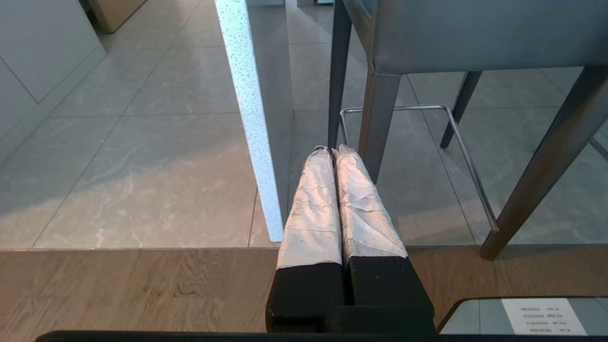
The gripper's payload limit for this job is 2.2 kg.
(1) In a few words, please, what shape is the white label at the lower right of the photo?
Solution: Roughly rectangular
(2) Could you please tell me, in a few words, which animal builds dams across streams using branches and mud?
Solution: The beaver
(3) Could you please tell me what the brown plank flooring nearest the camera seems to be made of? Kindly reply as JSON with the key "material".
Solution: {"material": "wood"}
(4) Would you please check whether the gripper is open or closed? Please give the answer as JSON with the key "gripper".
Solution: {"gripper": "closed"}
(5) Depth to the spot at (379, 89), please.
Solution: 42.5 centimeters.
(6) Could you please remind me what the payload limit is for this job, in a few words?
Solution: 2.2 kg
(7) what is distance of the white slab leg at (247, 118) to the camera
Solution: 52.4 centimeters.
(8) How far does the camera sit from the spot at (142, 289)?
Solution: 74.9 centimeters.
